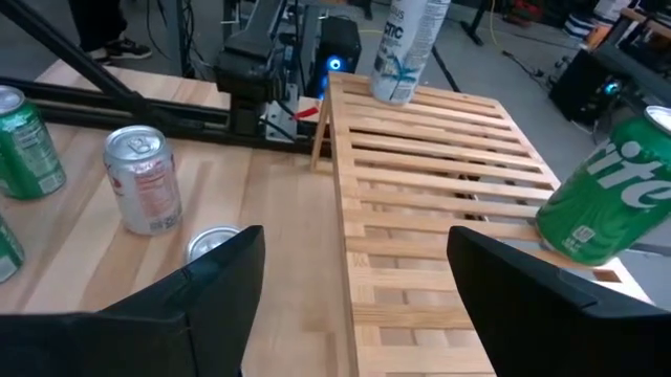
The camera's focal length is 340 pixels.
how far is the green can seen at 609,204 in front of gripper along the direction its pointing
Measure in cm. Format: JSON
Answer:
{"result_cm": 12.7}
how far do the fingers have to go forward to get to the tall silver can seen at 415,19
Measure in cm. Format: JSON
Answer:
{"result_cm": 28.6}
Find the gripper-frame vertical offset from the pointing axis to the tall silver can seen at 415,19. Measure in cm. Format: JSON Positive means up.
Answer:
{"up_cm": 9.3}
